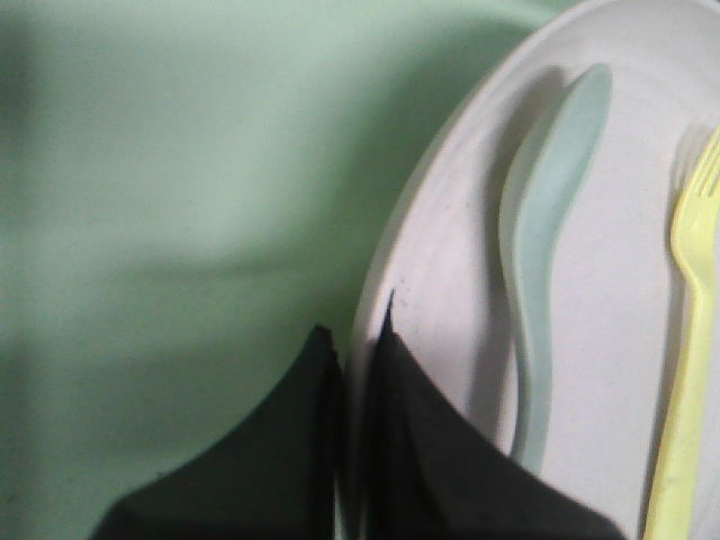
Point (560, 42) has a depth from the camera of six inches.
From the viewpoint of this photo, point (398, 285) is six inches away.
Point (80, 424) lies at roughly five inches from the camera.
